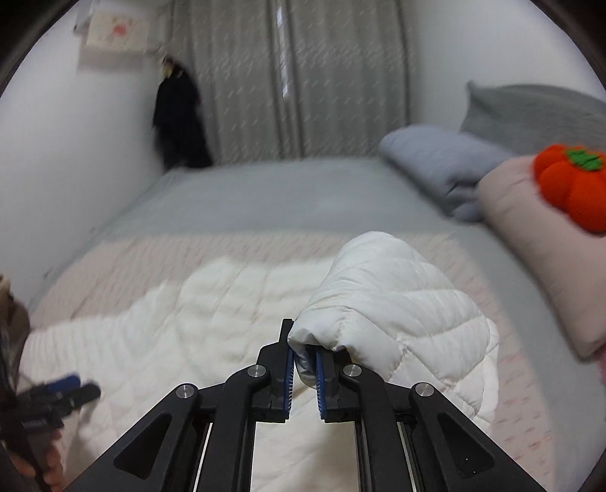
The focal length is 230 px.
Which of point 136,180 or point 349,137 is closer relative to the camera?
point 136,180

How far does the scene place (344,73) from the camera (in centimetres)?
162.8

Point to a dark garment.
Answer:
(178, 121)

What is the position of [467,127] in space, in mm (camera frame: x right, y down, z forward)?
(1106, -943, 1089)

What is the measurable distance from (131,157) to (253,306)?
2.099m

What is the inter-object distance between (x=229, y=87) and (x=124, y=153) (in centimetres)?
116.5

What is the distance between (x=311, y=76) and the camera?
165.3cm

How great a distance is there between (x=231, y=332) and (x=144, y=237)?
22.78 inches

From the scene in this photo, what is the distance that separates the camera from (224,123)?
192.6 centimetres

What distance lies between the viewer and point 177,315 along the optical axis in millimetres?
318

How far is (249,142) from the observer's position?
2064 millimetres

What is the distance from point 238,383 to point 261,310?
0.241 metres

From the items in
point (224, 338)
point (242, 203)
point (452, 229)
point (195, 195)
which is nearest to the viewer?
point (224, 338)

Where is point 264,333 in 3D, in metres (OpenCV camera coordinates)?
(-0.049, 0.083, 0.277)

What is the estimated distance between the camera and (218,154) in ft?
6.968

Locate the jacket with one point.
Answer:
(398, 303)

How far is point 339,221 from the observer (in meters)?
0.624

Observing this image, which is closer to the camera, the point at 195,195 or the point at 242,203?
the point at 242,203

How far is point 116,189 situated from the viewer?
1357mm
